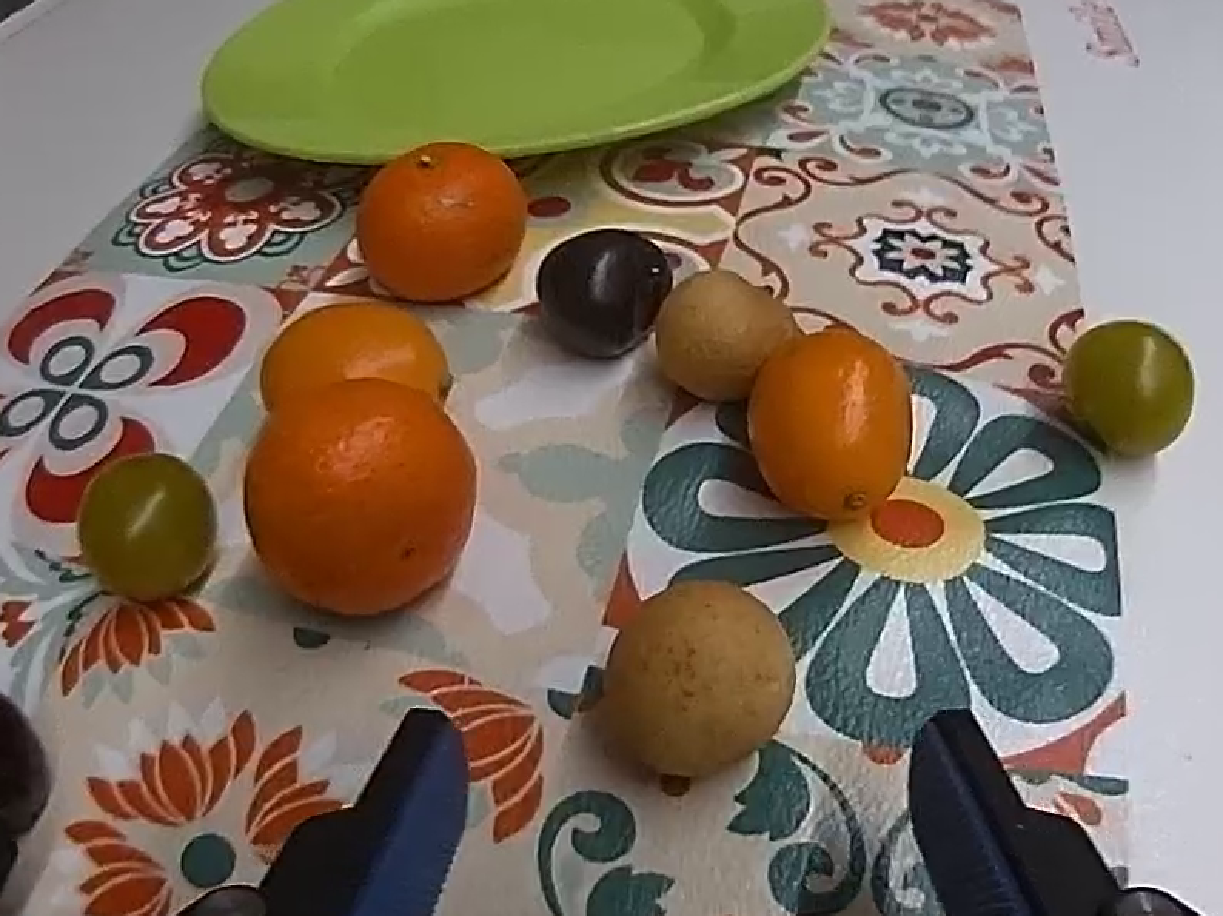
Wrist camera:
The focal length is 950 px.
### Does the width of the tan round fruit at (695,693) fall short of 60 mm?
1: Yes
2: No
1

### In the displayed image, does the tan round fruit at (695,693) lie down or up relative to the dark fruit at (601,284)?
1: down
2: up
1

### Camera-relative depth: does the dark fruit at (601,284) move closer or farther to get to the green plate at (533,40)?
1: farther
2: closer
1

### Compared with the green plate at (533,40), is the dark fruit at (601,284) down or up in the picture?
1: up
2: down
2

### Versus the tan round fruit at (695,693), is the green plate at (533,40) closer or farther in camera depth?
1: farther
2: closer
1

